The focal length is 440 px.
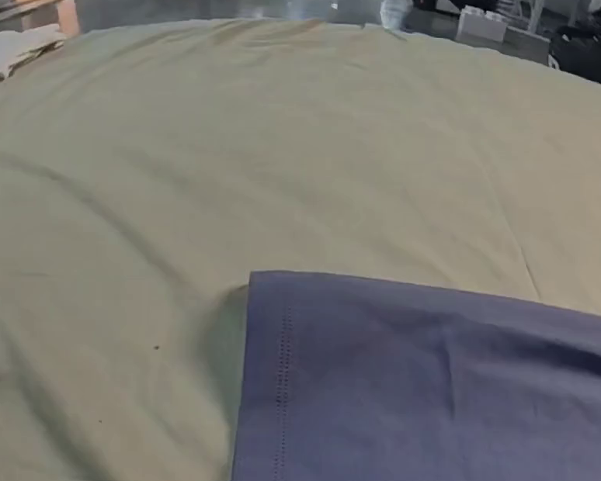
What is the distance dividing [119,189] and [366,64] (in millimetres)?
352

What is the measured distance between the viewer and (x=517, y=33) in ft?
9.981

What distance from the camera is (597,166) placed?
393 millimetres

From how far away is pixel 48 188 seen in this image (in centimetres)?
31.2

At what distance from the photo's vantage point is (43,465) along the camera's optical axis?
15.1cm

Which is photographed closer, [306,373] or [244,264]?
[306,373]

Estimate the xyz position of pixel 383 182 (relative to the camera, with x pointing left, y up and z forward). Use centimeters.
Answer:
(-5.7, 4.3, 31.3)

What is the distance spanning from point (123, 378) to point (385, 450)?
0.122 m

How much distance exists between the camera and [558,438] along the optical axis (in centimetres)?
16.2

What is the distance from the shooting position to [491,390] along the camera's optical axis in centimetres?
18.1

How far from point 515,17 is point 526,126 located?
3.568 meters

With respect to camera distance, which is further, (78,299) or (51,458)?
(78,299)

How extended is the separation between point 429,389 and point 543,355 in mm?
67

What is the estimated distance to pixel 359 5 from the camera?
11.145ft

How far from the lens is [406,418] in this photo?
0.557 feet

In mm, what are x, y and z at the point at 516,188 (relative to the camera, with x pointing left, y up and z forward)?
(-169, 51, 329)

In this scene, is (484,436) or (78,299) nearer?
(484,436)

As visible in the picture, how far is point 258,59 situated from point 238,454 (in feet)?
1.582

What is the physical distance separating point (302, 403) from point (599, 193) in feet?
1.130

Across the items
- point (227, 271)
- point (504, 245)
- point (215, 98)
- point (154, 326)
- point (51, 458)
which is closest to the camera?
point (51, 458)

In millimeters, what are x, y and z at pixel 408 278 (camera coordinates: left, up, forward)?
(-59, -20, 239)

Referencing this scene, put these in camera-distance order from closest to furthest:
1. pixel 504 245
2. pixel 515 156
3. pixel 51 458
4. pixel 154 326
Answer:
1. pixel 51 458
2. pixel 154 326
3. pixel 504 245
4. pixel 515 156

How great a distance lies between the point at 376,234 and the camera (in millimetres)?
268
